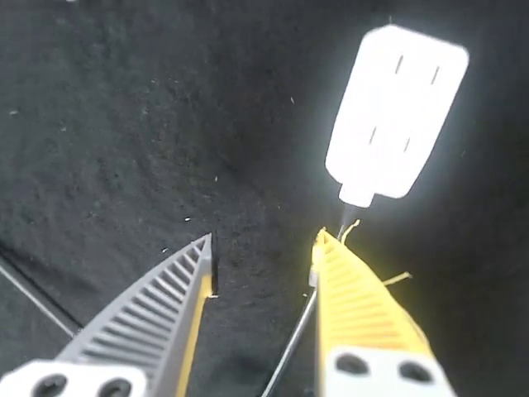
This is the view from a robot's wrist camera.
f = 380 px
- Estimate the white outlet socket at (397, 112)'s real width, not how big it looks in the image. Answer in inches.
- The span of the white outlet socket at (397, 112) from edge to edge is 1.3 in.
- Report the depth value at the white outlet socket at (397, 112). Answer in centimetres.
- From where the picture was taken, the white outlet socket at (397, 112) is about 12.0 cm away.
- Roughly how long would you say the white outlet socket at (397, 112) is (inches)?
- The real-world length of the white outlet socket at (397, 112) comes to approximately 2.3 in.
